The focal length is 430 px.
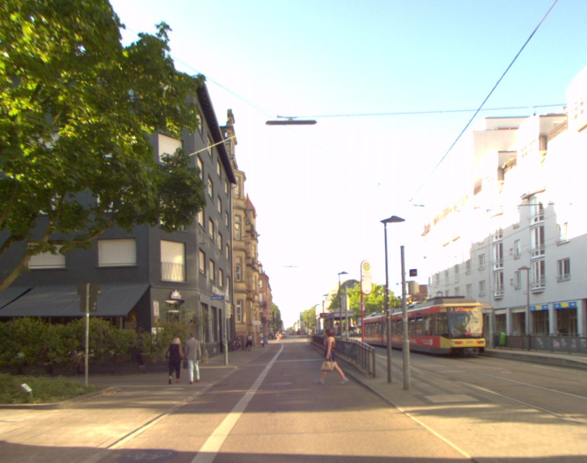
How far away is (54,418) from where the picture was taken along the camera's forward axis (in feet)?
26.0

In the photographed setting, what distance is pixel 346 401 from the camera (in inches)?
370

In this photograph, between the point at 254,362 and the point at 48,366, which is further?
the point at 254,362

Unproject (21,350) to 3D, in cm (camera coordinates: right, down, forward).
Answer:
(-1091, 468, 1632)

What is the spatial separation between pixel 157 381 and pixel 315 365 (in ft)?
27.9

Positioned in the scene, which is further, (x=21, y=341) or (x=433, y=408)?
(x=21, y=341)

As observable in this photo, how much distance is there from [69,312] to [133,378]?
4.49m

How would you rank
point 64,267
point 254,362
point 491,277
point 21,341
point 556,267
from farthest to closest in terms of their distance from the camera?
1. point 491,277
2. point 556,267
3. point 254,362
4. point 64,267
5. point 21,341

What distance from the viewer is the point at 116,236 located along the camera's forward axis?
861 inches

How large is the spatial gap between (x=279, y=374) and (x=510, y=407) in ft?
32.6

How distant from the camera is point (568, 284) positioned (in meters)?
32.0

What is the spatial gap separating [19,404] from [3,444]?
3.37 m

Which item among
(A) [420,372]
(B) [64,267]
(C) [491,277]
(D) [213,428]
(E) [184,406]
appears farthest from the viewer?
(C) [491,277]

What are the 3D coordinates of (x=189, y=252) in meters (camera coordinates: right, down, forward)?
(-5.60, 1.20, 23.37)

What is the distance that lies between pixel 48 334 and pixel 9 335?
178 cm

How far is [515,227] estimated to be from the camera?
132 feet

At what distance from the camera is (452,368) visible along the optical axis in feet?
57.9

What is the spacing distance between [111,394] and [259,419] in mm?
5634

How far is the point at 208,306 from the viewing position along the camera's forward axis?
26072 mm

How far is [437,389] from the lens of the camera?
10.7 metres

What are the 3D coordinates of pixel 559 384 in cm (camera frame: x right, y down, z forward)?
(775, 441, 1204)

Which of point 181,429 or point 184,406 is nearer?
point 181,429

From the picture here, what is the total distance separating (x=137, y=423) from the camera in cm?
764
